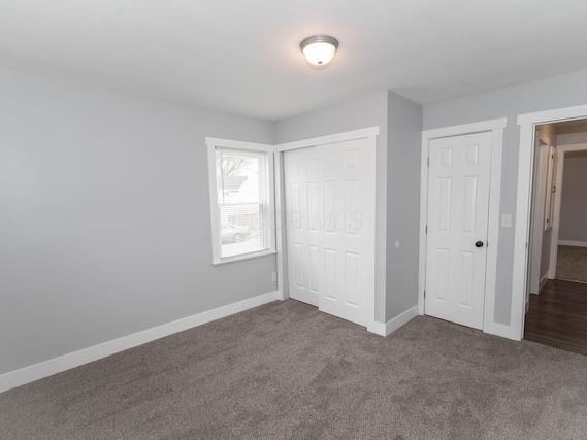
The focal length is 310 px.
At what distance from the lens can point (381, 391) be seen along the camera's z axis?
7.57 ft

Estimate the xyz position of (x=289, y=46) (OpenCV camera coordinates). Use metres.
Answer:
(-0.03, -1.16, 2.05)

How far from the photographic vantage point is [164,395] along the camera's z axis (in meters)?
2.34

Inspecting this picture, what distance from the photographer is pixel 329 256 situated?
377cm

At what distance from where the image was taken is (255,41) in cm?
198

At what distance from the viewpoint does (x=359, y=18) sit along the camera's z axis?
1722 mm

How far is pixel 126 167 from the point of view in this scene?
295cm

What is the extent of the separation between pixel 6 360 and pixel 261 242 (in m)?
2.67

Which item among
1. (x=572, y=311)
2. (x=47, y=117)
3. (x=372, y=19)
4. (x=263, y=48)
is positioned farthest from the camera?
(x=572, y=311)

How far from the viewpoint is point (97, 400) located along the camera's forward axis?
7.54 ft

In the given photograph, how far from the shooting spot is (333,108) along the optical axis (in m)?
3.44

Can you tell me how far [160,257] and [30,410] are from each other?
1.49 m

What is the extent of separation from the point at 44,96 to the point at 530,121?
4.21m

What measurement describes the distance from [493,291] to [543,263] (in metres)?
2.40

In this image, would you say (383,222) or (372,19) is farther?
(383,222)

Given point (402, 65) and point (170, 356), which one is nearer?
point (402, 65)

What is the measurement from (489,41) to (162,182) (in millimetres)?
3013

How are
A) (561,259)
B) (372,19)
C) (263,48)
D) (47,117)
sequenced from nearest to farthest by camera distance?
(372,19) < (263,48) < (47,117) < (561,259)

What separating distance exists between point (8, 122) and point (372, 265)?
133 inches

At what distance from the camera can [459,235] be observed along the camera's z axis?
3.33 m

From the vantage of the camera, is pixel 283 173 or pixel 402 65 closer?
pixel 402 65

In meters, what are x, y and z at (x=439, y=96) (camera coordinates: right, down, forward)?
(1.50, -1.27, 3.12)

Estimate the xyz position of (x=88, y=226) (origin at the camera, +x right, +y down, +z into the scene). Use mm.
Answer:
(-1831, 56, 2757)
